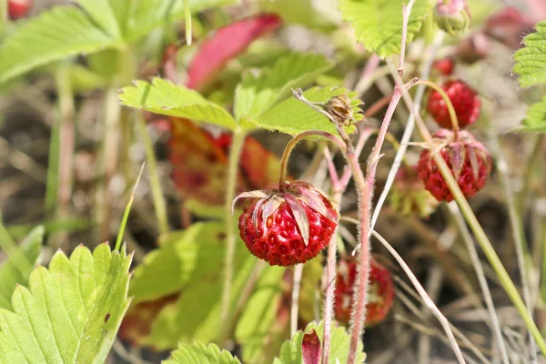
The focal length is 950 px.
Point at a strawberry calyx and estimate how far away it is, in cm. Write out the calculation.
Position in the image: (293, 203)
Endpoints: (233, 201), (336, 211)
Span in the image = sqrt((336 - 233)**2 + (211 - 201)**2) = 103 px
True span ~ 1.4 cm
Depth = focal length * true span / span in the image = 950 * 1.4 / 103 = 12.9 cm
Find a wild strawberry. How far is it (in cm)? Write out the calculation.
Position in the image: (288, 223)
Endpoints: (239, 230), (338, 216)
Span in the image = sqrt((338 - 239)**2 + (230 - 216)**2) = 100 px
True span ~ 1.3 cm
Depth = focal length * true span / span in the image = 950 * 1.3 / 100 = 12.3 cm
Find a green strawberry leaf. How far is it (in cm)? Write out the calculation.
Position in the image: (194, 284)
Endpoints: (141, 342), (245, 247)
Span in the image = sqrt((245 - 141)**2 + (342 - 247)**2) = 141 px
True span ~ 2.4 cm
Depth = focal length * true span / span in the image = 950 * 2.4 / 141 = 16.2 cm
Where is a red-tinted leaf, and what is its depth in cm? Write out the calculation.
Position in the image: (213, 163)
Endpoints: (170, 154), (278, 176)
Span in the image = sqrt((278 - 170)**2 + (176 - 154)**2) = 110 px
True span ~ 2.1 cm
Depth = focal length * true span / span in the image = 950 * 2.1 / 110 = 18.1 cm
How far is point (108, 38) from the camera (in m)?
0.167
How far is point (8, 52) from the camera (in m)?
0.169
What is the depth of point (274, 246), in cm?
12.6
